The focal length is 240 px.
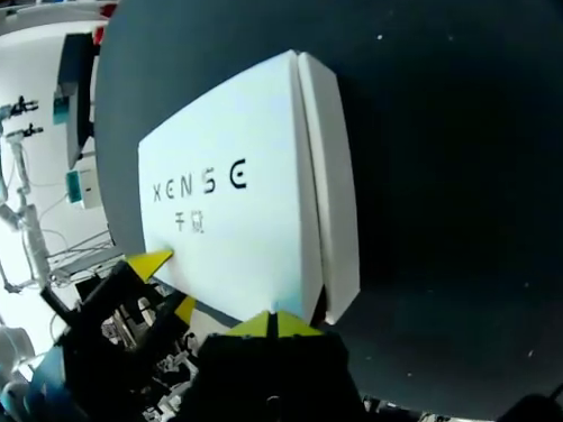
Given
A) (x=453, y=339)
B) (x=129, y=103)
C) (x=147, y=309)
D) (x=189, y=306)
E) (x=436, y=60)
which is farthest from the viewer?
(x=147, y=309)

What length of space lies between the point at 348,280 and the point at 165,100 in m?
0.27

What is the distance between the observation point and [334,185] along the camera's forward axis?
112 mm

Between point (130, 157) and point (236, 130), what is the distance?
31.9cm

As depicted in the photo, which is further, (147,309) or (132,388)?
(147,309)

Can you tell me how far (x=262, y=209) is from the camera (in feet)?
0.38

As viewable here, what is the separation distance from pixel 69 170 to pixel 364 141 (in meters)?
2.96

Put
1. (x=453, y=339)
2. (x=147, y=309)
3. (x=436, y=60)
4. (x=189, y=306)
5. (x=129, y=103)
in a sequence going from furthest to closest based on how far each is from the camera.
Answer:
1. (x=147, y=309)
2. (x=129, y=103)
3. (x=189, y=306)
4. (x=453, y=339)
5. (x=436, y=60)

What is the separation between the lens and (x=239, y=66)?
163 millimetres

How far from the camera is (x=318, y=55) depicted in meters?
0.13

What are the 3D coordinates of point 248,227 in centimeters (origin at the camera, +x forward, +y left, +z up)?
(12.2, 1.7, -0.8)

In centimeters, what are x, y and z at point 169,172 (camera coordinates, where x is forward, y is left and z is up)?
(16.5, 8.6, 3.1)

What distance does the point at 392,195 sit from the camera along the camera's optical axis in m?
0.12

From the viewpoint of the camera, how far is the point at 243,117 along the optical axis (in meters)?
0.11

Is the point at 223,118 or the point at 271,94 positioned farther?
the point at 223,118

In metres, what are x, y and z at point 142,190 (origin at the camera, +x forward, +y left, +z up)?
(0.209, 0.141, 0.023)

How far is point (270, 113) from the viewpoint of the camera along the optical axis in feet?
0.34

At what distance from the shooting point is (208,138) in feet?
0.43

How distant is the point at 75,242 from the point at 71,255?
3.034ft

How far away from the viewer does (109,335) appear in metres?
2.19

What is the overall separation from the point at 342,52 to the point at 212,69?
122 millimetres

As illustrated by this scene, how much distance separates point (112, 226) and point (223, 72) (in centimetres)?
55.5
